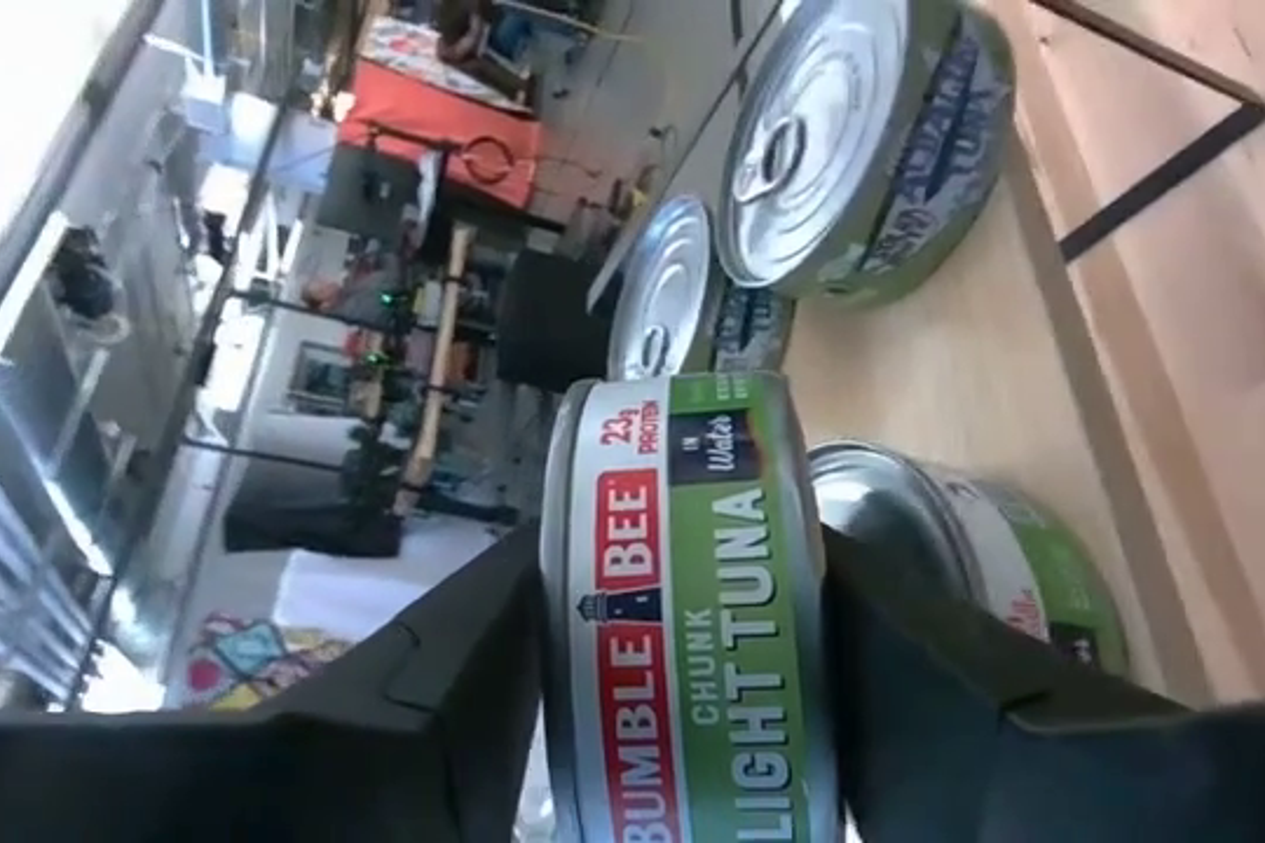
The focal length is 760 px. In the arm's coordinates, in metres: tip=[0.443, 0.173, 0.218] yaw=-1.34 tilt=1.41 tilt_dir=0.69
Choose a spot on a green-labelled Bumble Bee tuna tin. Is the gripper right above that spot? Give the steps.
Green-labelled Bumble Bee tuna tin: pixel (680, 633)
Going straight down, the gripper lands at: (1096, 639)
Gap right in the image ≈ 0.017 m, ignoring height (the point only appears left of the landing spot because of the viewpoint)
Gap up in the image ≈ -0.021 m
Image right, in the arm's axes = (cos(yaw), sin(yaw)) = (cos(-1.34), sin(-1.34)) = (0.229, -0.973)
Image up, in the arm's axes = (-sin(yaw), cos(yaw)) = (0.973, 0.229)
Move = gap right × image right + gap up × image up = 0.017 × (0.229, -0.973) + (-0.021) × (0.973, 0.229) = (-0.017, -0.021) m
New position = tip + move = (0.443, 0.173) + (-0.017, -0.021) = (0.426, 0.152) m
Distance to move = √((-0.017)² + (-0.021)²) = 0.027 m
Lined up (within 0.02 m)? 0.027 ≥ 0.02, so no
